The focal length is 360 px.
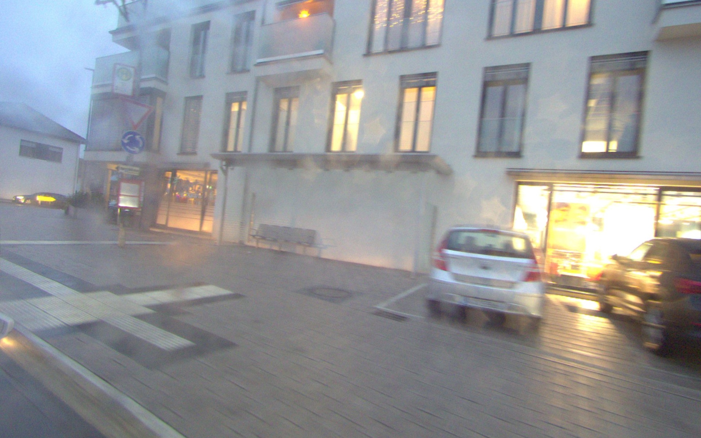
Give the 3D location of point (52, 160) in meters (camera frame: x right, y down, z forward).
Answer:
(-33.75, -7.39, 40.58)

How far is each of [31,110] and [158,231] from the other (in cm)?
3915

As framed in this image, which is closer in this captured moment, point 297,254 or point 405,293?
point 405,293

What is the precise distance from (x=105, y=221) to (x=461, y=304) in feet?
61.8

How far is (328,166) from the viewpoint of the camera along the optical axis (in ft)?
34.3

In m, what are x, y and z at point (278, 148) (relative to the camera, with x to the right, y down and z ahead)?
(-2.76, -2.91, 13.48)

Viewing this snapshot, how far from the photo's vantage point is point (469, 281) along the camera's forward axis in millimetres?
5272

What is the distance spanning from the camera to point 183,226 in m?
15.7

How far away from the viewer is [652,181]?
8.31m

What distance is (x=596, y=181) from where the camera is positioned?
28.8ft

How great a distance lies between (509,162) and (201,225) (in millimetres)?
12010

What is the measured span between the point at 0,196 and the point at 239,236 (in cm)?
3937

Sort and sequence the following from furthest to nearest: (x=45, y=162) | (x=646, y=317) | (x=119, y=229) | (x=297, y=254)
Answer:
1. (x=45, y=162)
2. (x=119, y=229)
3. (x=297, y=254)
4. (x=646, y=317)

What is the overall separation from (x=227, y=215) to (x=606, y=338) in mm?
12628

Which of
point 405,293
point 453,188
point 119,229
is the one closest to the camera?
point 405,293

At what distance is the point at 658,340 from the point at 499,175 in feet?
18.8

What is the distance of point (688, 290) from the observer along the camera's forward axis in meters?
4.31

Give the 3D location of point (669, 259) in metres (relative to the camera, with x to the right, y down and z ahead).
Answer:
(4.32, 0.40, 4.90)

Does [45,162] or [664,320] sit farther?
[45,162]

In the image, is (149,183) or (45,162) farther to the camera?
(45,162)

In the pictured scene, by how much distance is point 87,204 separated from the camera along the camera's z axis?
17.1 metres

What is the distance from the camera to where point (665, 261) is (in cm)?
494

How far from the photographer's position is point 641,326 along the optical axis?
620 centimetres
